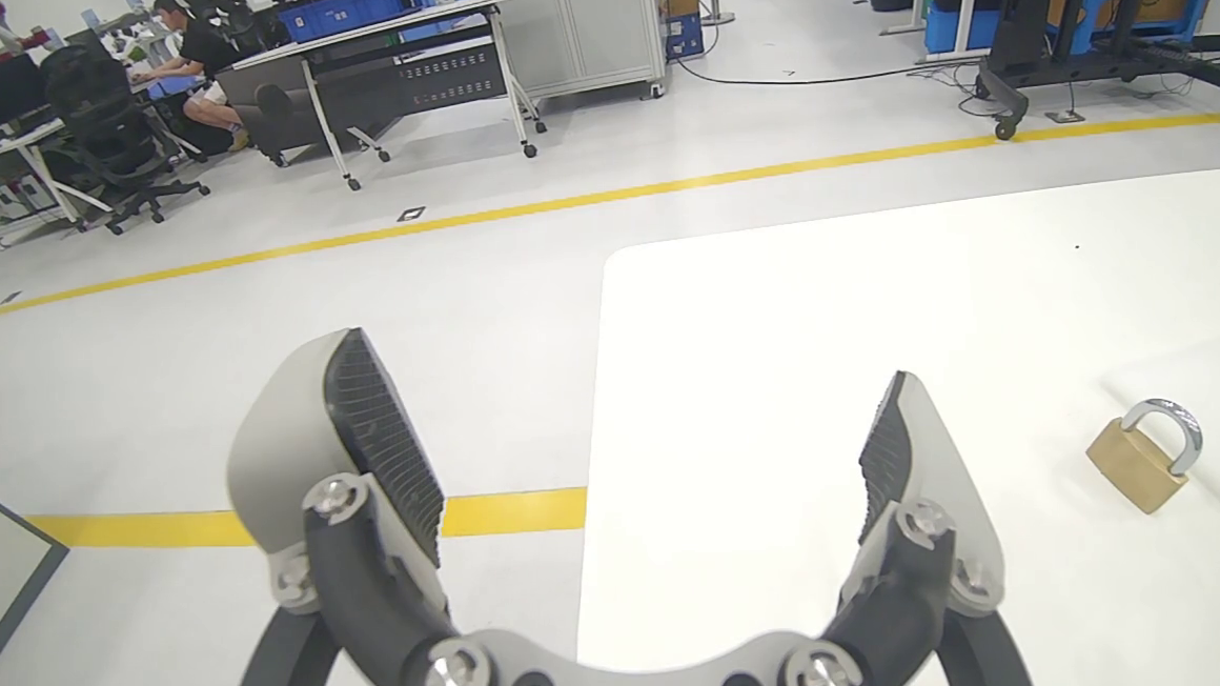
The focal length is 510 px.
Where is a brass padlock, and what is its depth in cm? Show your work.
Location: (1124, 456)
Opposite edges: (1121, 418), (1186, 483)
Span in the image = sqrt((1186 - 1121)^2 + (483 - 418)^2) = 92 px
Actual span ≈ 4.3 cm
Depth = focal length * actual span / span in the image = 510 * 4.3 / 92 = 23.8 cm
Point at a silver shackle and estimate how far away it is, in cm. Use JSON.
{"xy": [1143, 409], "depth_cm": 25.2}
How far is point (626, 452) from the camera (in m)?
0.34
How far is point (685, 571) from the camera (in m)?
0.28
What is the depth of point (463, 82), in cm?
275.4
